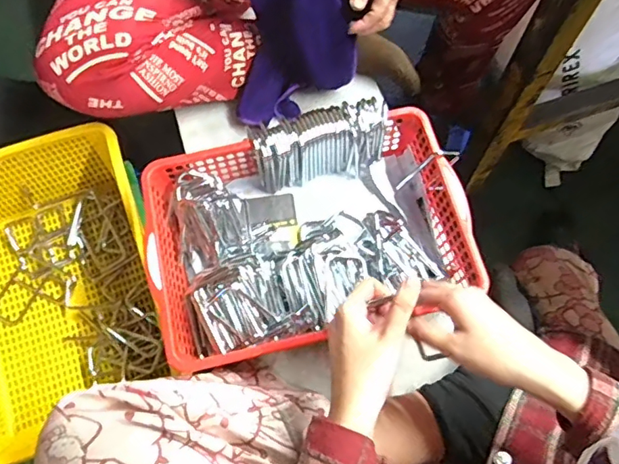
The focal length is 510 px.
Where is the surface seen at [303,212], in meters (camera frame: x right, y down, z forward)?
(-0.008, -0.027, 0.707)

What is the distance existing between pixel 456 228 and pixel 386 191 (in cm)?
12.1

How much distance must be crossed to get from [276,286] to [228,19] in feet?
1.241

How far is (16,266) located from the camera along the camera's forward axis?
775 mm

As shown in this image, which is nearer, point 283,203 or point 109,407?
point 109,407

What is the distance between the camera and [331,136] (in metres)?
0.646

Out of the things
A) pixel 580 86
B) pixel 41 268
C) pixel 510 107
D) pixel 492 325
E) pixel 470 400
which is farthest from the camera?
pixel 580 86

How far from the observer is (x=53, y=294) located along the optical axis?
76.8 centimetres

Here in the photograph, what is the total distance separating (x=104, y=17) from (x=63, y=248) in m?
0.353

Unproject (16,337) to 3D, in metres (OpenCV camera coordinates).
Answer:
(-0.424, 0.152, 0.745)

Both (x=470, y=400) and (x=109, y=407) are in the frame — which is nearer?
(x=109, y=407)

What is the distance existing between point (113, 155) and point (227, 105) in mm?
179

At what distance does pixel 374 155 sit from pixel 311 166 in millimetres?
87

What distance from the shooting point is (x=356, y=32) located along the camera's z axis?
666 mm

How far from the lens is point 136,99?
66.3cm

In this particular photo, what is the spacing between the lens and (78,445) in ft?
1.556

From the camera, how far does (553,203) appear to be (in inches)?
46.65

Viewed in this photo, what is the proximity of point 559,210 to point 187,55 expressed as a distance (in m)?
0.907

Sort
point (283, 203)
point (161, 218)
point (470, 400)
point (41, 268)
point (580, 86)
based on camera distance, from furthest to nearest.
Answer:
point (580, 86)
point (41, 268)
point (283, 203)
point (161, 218)
point (470, 400)

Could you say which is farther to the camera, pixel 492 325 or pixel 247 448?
pixel 247 448

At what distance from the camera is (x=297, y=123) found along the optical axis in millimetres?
648

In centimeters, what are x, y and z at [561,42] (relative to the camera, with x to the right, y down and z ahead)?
(34.9, -26.1, 71.2)

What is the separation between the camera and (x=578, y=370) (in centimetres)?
41.3
